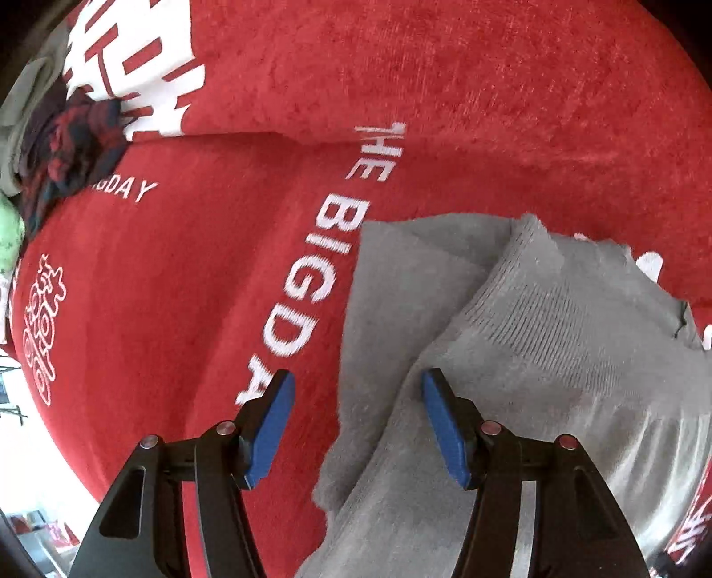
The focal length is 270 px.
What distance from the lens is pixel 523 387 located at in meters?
0.109

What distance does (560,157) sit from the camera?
158mm

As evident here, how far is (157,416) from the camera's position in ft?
0.679

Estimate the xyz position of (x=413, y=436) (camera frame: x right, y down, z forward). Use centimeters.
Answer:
(2.5, 6.1, 10.9)

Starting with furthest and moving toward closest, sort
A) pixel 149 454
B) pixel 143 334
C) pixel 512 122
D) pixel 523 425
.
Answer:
pixel 143 334, pixel 512 122, pixel 523 425, pixel 149 454

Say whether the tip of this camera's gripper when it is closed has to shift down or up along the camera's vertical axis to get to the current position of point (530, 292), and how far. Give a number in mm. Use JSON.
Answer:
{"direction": "up", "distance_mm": 37}

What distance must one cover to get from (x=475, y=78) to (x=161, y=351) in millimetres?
364

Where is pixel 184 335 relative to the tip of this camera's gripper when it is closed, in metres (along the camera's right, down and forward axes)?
(-0.168, 0.002, 0.102)

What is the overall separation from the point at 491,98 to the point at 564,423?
21.2 centimetres

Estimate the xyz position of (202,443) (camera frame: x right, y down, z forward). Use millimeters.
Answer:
(-48, 46, 68)

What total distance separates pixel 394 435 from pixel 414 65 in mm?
235

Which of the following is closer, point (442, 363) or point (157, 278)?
point (442, 363)

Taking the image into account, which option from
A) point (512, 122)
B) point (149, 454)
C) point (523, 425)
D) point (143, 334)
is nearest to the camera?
point (149, 454)

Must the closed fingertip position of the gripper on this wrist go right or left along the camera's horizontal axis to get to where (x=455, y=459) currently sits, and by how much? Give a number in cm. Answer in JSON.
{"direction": "right", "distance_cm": 3.3}

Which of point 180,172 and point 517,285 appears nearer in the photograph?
point 517,285

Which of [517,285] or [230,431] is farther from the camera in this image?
[517,285]

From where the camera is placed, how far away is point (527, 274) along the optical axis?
129mm

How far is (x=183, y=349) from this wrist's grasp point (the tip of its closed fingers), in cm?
19.5

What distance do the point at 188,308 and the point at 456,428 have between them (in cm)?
25.8

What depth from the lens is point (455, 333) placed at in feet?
0.406

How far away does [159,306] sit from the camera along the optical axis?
24.1 cm

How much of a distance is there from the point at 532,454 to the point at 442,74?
22.6 centimetres

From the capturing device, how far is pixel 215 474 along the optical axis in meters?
0.056

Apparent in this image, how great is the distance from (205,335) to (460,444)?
0.769 ft

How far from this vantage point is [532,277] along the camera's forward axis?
12.9 cm

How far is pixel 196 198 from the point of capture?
10.47 inches

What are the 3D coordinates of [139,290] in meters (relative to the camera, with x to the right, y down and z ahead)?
(-0.249, -0.008, 0.245)
